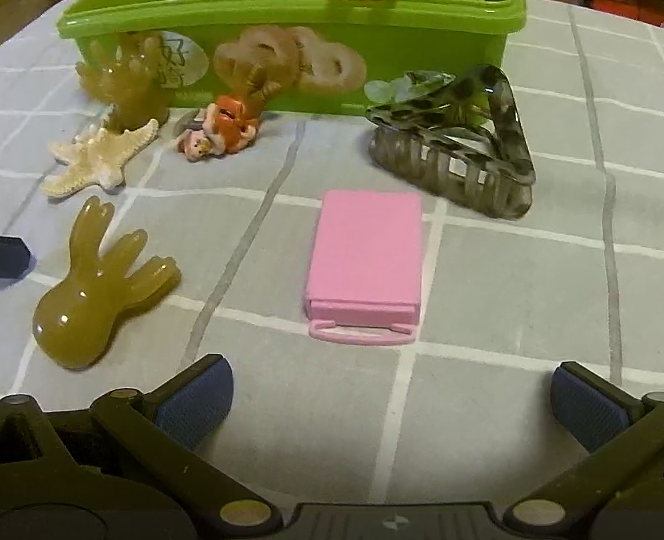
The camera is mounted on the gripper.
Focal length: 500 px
nearest pick (the spot at pixel x=340, y=477, the spot at pixel x=457, y=163): The spot at pixel x=340, y=477
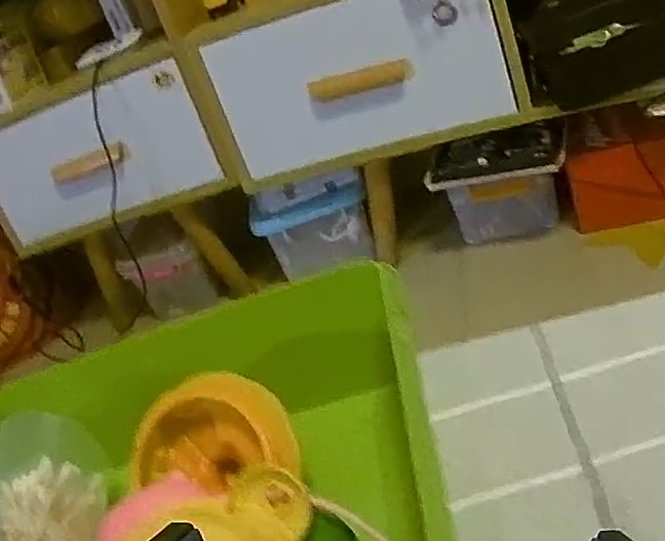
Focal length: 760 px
nearest pick (the spot at pixel x=389, y=406, the spot at pixel x=64, y=234): The spot at pixel x=389, y=406
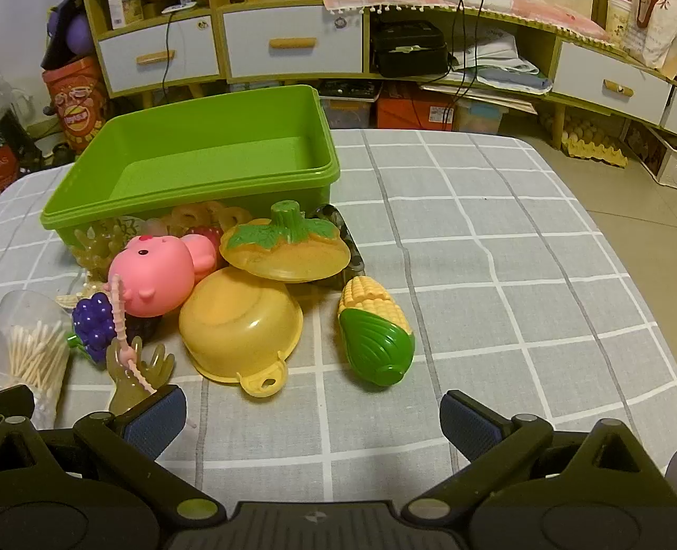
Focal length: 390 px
nearest pick (the spot at pixel x=595, y=116, the spot at pixel x=477, y=208): The spot at pixel x=477, y=208
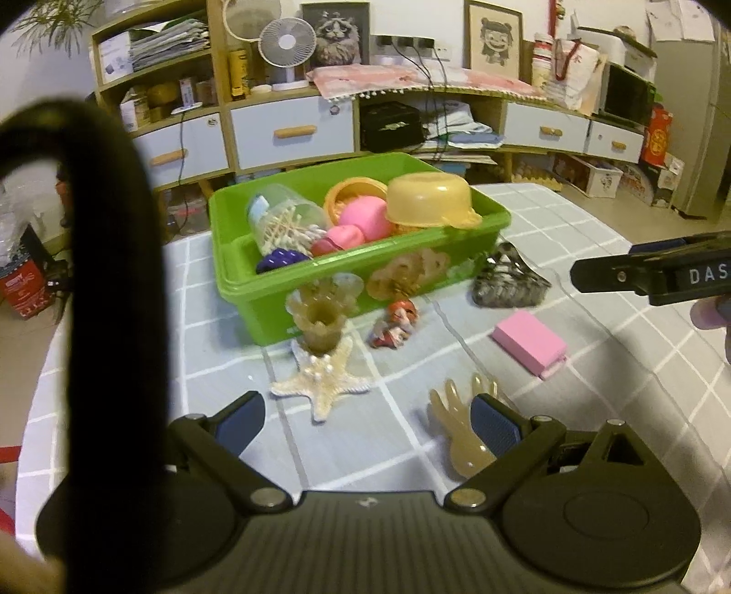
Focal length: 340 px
nearest pick (the spot at pixel x=282, y=471, the spot at pixel x=388, y=361): The spot at pixel x=282, y=471
